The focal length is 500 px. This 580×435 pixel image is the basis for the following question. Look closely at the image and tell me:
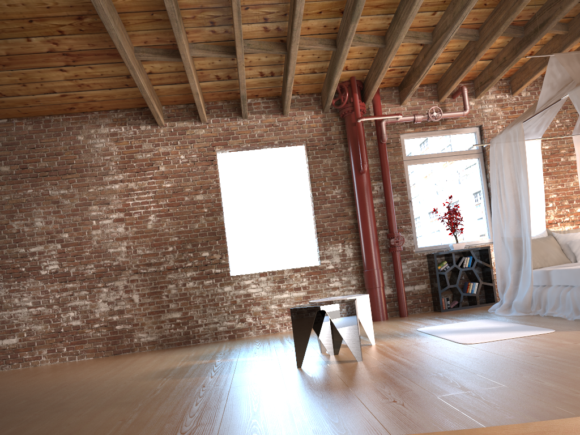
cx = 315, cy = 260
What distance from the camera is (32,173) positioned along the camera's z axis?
6796mm

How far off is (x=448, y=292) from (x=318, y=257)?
6.52ft

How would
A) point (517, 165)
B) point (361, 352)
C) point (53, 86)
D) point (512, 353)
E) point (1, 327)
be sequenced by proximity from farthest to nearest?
point (1, 327) → point (53, 86) → point (517, 165) → point (361, 352) → point (512, 353)

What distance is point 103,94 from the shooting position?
6.44 meters

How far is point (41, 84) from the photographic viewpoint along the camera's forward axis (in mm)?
5989

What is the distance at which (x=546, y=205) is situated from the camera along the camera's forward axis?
762cm

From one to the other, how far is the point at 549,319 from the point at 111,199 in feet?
18.7

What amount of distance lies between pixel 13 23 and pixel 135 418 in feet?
13.4

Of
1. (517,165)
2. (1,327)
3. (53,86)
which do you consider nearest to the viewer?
(517,165)

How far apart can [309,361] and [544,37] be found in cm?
529

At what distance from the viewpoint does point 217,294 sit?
6997 mm

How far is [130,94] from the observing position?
655 cm

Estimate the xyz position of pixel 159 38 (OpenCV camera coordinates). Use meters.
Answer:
(-1.67, -2.38, 5.35)

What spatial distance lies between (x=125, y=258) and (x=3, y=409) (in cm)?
323

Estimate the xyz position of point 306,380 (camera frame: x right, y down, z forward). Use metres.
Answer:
(-0.05, 0.84, 3.52)

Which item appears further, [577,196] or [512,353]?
[577,196]

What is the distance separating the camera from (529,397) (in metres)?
2.43

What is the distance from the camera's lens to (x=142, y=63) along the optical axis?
19.1ft

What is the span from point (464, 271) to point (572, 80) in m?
2.93

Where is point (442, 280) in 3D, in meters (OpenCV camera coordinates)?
(1.84, 0.29, 7.24)

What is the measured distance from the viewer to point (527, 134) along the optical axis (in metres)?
6.17

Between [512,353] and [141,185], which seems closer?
[512,353]

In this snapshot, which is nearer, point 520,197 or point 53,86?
point 520,197
